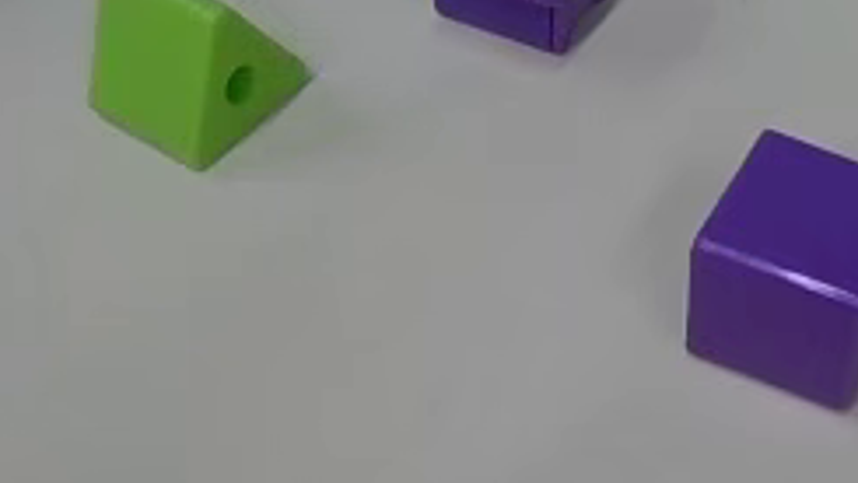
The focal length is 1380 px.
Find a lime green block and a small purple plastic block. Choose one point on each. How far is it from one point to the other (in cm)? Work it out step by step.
Lime green block: at (194, 75), depth ≈ 24.9 cm
Small purple plastic block: at (800, 267), depth ≈ 20.4 cm
Offset across the image ≈ 11.0 cm
Depth offset = 24.9 − 20.4 = 4.5 cm
Distance = √(offset across the image² + depth offset²) = √(11.0² + 4.5²) = 11.9 cm
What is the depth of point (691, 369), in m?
0.22
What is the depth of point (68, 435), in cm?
21.9
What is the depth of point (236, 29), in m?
0.25
